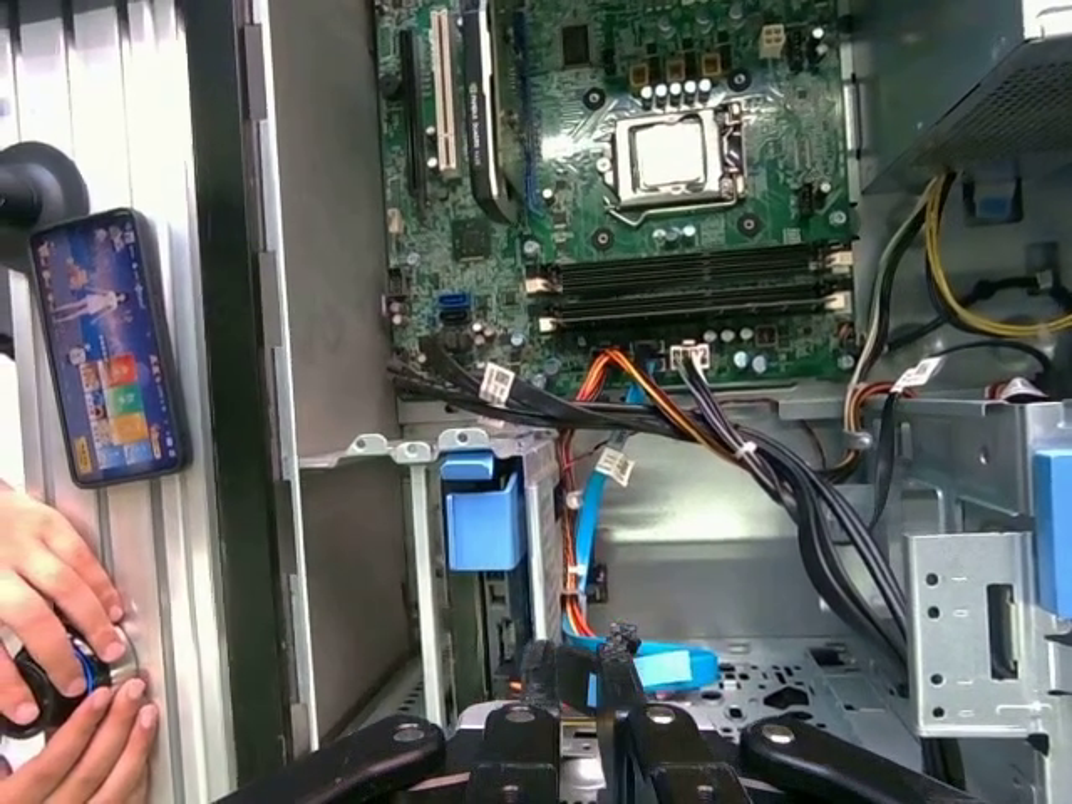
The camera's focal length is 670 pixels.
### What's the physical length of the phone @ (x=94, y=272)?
165 millimetres

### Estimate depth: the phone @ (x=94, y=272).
407 millimetres

